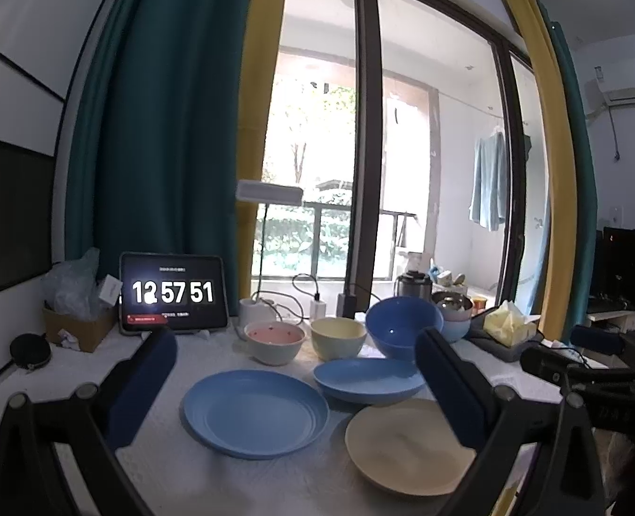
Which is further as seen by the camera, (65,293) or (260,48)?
(260,48)

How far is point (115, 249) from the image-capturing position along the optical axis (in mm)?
558

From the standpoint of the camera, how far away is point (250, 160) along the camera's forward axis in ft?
2.032

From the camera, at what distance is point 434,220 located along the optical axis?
2540mm

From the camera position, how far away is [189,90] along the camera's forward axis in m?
0.547

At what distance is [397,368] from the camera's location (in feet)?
1.618

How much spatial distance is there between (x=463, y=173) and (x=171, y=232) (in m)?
2.728

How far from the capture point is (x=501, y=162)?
1671mm

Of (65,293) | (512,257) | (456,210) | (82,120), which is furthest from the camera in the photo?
(456,210)

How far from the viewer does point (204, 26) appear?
20.09 inches

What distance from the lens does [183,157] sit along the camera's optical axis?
1.923ft

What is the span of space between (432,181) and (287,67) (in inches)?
63.54

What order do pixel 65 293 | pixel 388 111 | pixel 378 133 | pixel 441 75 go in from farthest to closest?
1. pixel 388 111
2. pixel 441 75
3. pixel 378 133
4. pixel 65 293

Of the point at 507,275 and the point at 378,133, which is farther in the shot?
the point at 507,275

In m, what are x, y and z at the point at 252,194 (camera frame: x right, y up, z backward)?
(-0.136, 0.133, -0.589)

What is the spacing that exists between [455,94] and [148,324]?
107.11 inches

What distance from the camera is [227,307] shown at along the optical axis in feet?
2.228

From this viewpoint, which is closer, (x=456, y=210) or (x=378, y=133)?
(x=378, y=133)

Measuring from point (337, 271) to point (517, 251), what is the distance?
5.065ft

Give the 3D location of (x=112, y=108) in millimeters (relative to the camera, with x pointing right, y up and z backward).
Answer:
(-468, 346, -476)

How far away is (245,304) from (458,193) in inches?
101.57

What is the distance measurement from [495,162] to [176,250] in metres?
2.056

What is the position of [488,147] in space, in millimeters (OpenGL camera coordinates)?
(1327, 822, -1808)
